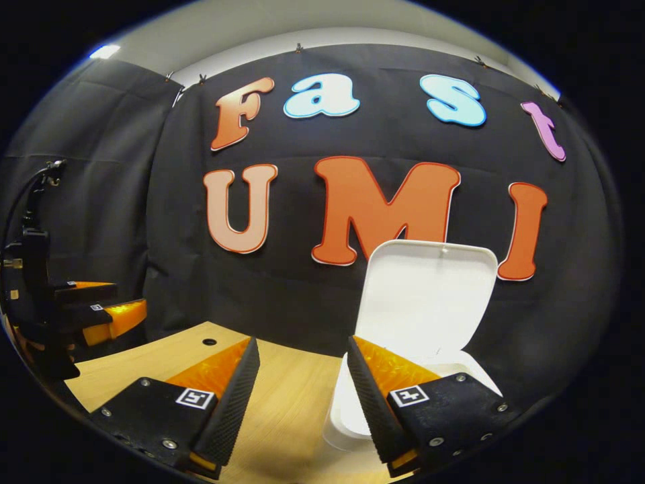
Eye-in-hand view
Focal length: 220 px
How far off is the surface at (139, 339) from whoever took this picture (centimetres)? Digits only. 64.9
How far off is the surface at (226, 392) from whoever took this picture (centimetres)? Digits only. 6.6
how far apart the surface at (322, 266) and the surface at (377, 402)
Give it in centimetres. Digits only. 53.1
From the surface at (226, 392), how far is the surface at (331, 152) (centimetres)? Digits only. 59.2
Which of the surface at (331, 152) and the surface at (184, 256) is the camera farther from? surface at (184, 256)
